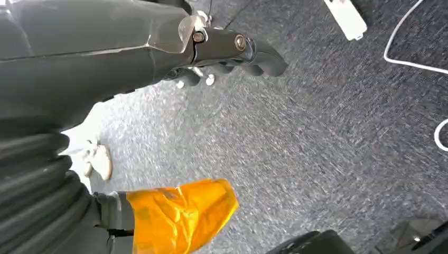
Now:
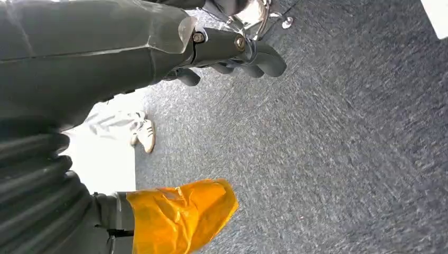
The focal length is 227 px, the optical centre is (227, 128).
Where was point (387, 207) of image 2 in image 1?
[335, 182]
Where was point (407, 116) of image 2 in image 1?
[337, 104]
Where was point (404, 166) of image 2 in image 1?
[342, 145]
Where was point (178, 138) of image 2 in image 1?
[137, 158]
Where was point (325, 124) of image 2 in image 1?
[275, 120]
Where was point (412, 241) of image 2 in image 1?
[357, 205]
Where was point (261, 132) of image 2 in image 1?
[220, 138]
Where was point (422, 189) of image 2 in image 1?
[358, 161]
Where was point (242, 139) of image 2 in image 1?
[203, 148]
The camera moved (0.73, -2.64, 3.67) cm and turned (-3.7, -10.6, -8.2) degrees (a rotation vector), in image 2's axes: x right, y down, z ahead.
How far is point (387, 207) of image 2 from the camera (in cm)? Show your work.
In image 1: (335, 182)
Lens distortion: small
Without the rotation = (335, 182) rotated by (3.7, 10.6, 8.2) degrees = (381, 191)
Disparity in y = 191 - 207 = -16 px
Pixels from centre = 191 - 128 = 63 px
Depth = (focal length * move down - pixels from centre * move ahead) / disparity = (227 * (-2.64) - 63 * 3.67) / (-16) = (-599.28 - 231.21) / (-16) = -830.49 / (-16) = 51.9 cm
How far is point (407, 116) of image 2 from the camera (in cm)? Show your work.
In image 1: (337, 104)
Lens distortion: small
Without the rotation = (337, 104) rotated by (3.7, 10.6, 8.2) degrees = (400, 107)
Disparity in y = 107 - 116 = -9 px, too small to triangulate
Depth by eye ≈ 53.0 cm
